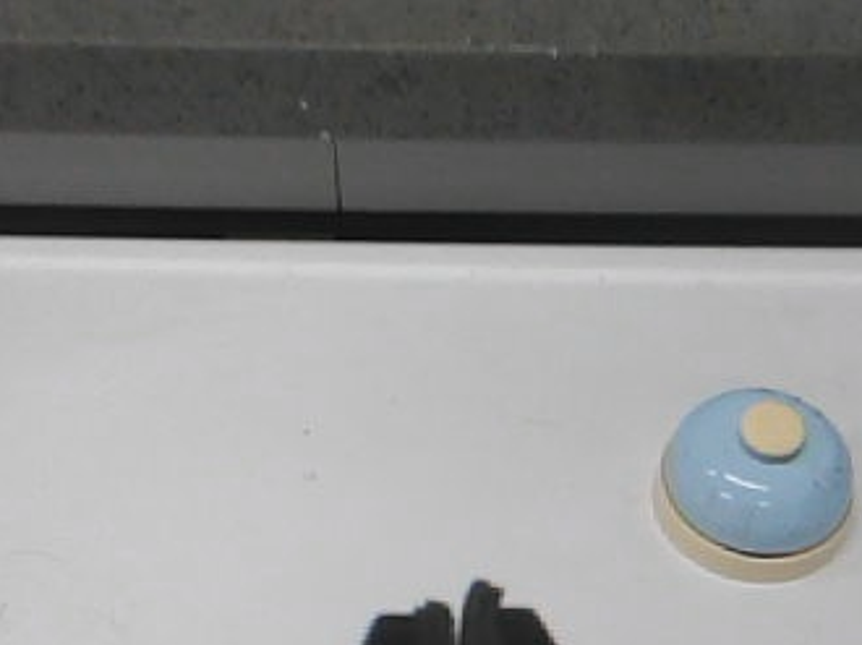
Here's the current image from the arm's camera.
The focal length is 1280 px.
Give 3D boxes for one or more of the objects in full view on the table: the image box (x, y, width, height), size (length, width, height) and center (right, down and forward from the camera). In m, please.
- blue dome button: [656, 389, 198, 191]; [0.058, 0.044, 0.041]; [0.101, 0.054, 0.399] m

